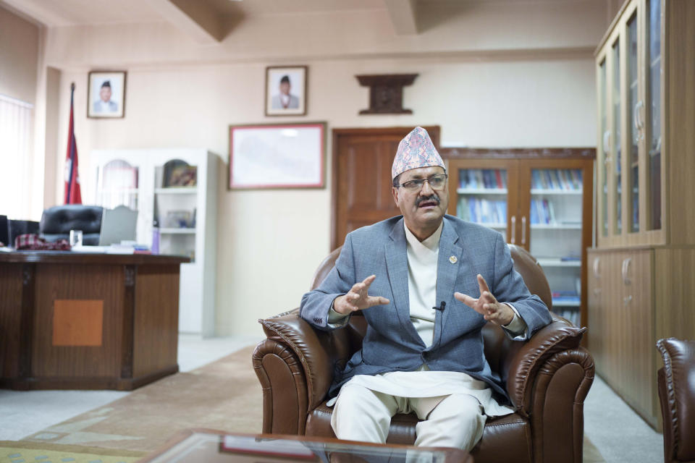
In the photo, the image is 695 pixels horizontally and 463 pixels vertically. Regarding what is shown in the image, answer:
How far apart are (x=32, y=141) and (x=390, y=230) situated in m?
5.35

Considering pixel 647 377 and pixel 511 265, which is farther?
pixel 647 377

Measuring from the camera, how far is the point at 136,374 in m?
3.38

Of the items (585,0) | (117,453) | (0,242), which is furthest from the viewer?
(585,0)

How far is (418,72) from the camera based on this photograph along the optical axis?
5.50 m

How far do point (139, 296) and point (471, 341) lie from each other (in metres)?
2.35

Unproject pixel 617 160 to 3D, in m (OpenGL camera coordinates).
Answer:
(1.79, 0.47, -3.68)

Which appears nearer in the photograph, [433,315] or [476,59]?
[433,315]

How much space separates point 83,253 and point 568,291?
13.1ft

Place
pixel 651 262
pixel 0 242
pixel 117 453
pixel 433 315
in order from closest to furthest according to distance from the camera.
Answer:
pixel 433 315 → pixel 117 453 → pixel 651 262 → pixel 0 242

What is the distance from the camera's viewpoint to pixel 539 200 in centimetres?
512

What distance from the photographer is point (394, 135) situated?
5.54 m

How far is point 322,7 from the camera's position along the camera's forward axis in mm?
5422

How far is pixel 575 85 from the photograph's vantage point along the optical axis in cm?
527

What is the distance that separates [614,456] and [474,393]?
113 cm

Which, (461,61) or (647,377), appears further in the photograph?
(461,61)

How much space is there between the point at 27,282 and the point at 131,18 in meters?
3.51

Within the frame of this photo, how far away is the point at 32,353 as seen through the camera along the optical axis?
3.34 meters

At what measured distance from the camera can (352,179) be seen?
5.62 m

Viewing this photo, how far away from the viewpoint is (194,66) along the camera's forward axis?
5.90m

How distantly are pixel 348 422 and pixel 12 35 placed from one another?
19.2 feet

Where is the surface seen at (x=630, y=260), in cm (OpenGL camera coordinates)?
(154, -16, -302)

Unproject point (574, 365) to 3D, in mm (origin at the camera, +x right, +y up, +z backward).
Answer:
(624, -369, -1529)
